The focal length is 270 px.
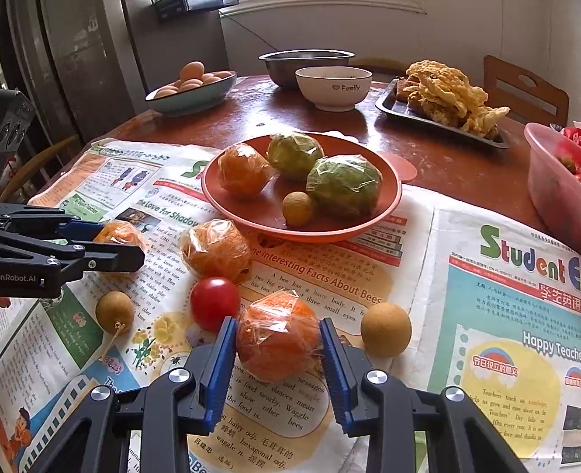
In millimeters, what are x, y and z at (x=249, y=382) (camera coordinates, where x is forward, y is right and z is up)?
(117, -20, -71)

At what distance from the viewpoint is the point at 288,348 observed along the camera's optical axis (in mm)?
96

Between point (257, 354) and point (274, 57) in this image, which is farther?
point (274, 57)

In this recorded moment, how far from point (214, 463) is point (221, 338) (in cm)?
6.5

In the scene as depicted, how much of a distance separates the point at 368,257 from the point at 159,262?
0.14m

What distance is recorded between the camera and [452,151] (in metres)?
0.28

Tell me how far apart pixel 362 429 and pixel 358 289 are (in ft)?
0.31

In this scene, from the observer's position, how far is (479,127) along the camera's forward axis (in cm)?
27.5

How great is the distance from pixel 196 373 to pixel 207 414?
1.8cm

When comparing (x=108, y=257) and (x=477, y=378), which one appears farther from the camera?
(x=108, y=257)

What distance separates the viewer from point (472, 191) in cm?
21.6

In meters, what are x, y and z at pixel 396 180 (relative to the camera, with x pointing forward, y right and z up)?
(0.183, 0.077, 0.042)

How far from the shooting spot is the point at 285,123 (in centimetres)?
34.2

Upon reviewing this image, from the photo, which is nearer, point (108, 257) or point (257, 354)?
point (257, 354)

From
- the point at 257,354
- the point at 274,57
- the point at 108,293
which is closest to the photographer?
the point at 257,354

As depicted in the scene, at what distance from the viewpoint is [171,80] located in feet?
2.67

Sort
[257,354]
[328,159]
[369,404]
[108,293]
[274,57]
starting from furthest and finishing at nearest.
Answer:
[274,57], [328,159], [108,293], [257,354], [369,404]

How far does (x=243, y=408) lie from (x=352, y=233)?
109mm

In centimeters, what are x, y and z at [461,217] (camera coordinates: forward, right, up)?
(18.4, 13.8, 1.8)

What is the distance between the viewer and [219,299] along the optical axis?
12.8 centimetres

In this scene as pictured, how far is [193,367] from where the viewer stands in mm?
80

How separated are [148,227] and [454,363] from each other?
0.24 m

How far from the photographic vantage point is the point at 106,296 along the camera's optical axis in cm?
13.3
